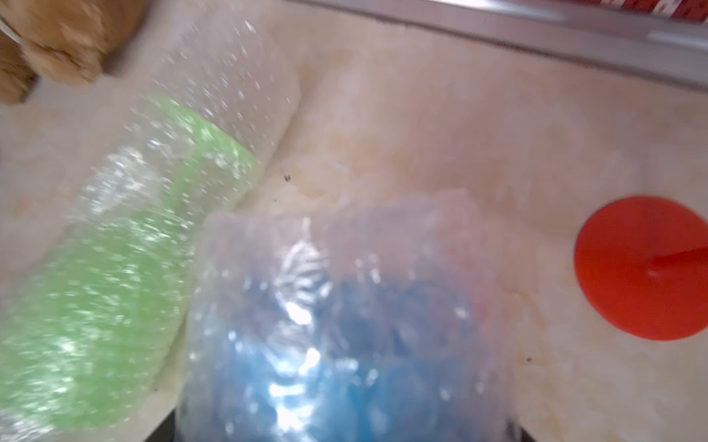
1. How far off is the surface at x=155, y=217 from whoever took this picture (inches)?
7.0
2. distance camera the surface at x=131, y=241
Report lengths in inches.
6.8
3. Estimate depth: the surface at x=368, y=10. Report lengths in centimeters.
27.8
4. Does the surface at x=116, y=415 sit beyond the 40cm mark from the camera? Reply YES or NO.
NO
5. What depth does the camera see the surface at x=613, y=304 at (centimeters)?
19.8
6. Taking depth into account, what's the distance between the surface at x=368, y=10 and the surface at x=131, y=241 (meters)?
0.239
